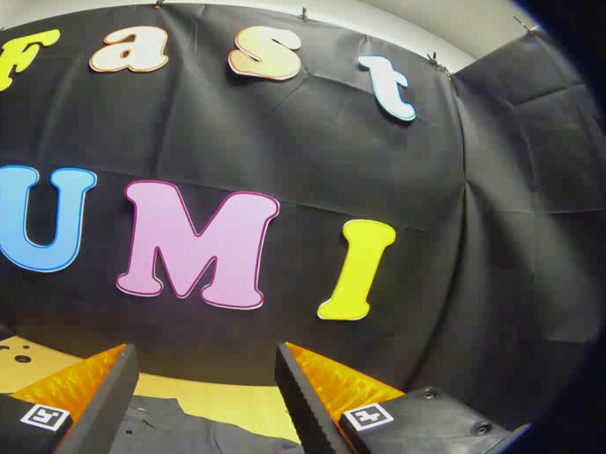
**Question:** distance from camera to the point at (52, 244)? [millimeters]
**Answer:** 482

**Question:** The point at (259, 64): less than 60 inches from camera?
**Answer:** Yes.

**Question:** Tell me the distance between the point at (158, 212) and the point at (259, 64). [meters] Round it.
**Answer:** 0.55

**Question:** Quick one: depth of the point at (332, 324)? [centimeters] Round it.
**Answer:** 75

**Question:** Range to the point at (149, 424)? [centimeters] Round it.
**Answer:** 40

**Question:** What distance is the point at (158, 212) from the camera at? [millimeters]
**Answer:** 572

